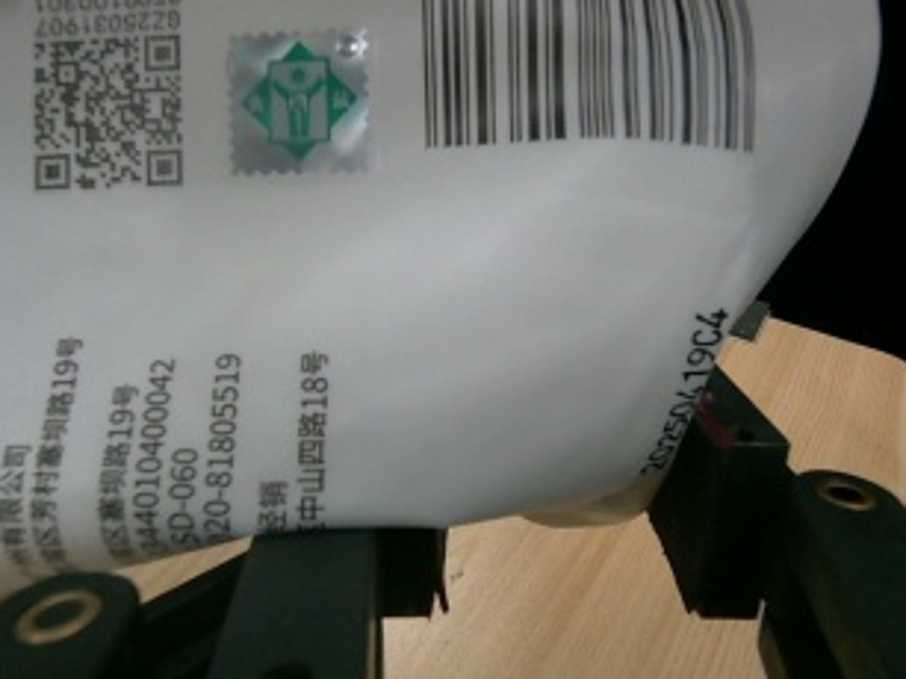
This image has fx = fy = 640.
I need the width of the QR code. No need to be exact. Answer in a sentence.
It measures about 14 mm.
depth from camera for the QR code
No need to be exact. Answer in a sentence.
I'd estimate 62 mm.
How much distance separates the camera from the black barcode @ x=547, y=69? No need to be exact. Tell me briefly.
Roughly 62 mm.
